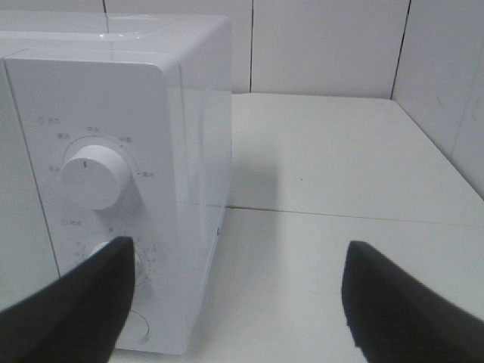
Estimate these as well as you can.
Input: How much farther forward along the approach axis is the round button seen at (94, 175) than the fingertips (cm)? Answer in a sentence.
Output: The approach depth from the fingertips to the round button seen at (94, 175) is about 11 cm.
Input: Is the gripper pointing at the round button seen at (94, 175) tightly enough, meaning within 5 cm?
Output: no
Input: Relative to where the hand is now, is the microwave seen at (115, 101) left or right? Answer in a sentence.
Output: Compared with the jaws, the microwave seen at (115, 101) is off to the left.
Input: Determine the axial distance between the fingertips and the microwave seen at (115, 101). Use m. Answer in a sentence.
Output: The approach-axis offset between the TCP and the microwave seen at (115, 101) is 0.12 m.
